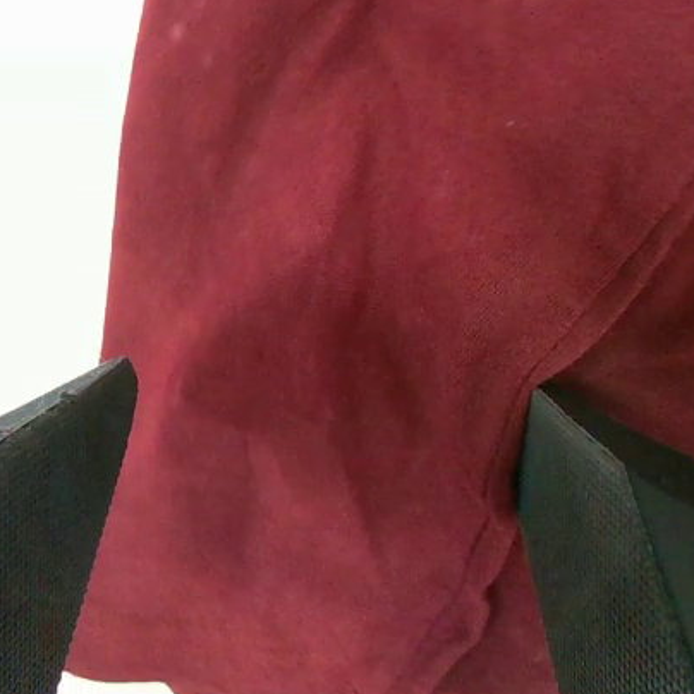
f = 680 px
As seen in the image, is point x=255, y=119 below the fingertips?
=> No.
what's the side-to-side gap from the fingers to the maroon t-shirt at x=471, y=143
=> Looks like 1 inch to the right.
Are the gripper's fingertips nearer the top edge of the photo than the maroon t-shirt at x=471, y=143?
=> No.
